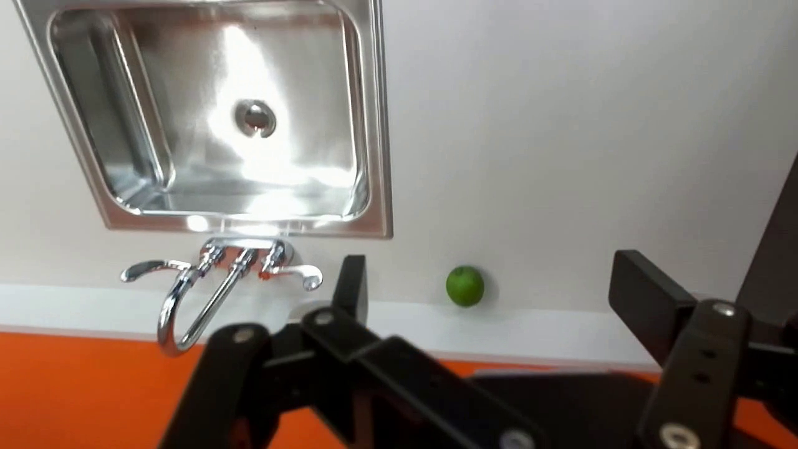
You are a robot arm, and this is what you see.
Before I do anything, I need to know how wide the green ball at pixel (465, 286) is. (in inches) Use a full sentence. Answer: The span of the green ball at pixel (465, 286) from edge to edge is 2.4 in.
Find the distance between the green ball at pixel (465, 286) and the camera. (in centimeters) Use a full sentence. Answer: From where the picture was taken, the green ball at pixel (465, 286) is about 70.9 cm away.
